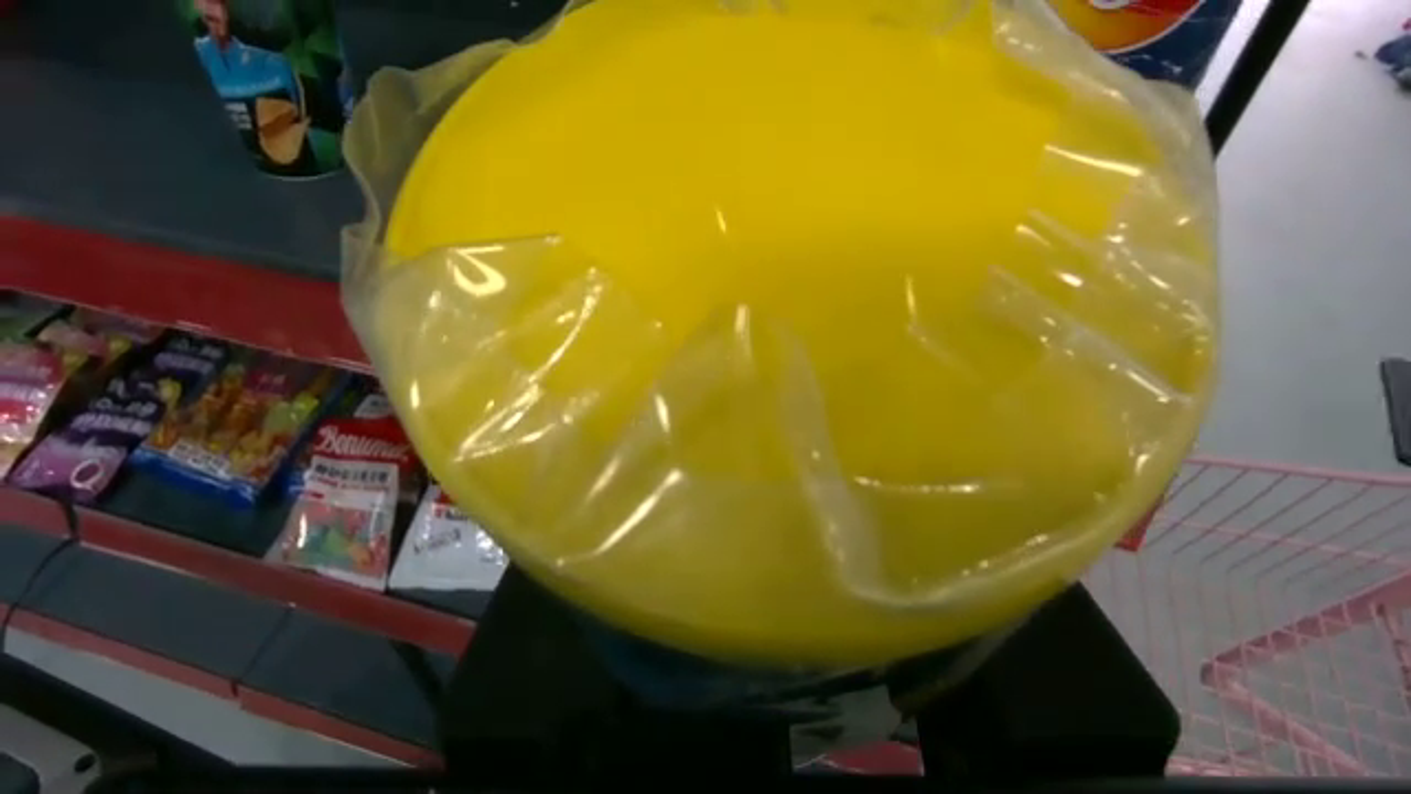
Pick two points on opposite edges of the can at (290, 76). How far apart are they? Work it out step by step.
Physical size ≈ 6.2 cm
Edges: (219, 95), (345, 63)
Size in the image = √((345 − 219)² + (95 − 63)²) = 130 px
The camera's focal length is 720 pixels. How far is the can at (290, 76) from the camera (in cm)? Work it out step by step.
Distance from the camera = focal length × physical size / size in the image = 720 × 6.2 / 130 = 34.3 cm
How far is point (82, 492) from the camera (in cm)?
73.8
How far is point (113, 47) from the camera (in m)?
0.508
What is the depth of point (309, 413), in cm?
77.3
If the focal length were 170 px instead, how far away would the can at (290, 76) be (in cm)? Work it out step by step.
Distance from the camera = focal length × physical size / size in the image = 170 × 6.2 / 130 = 8.1 cm
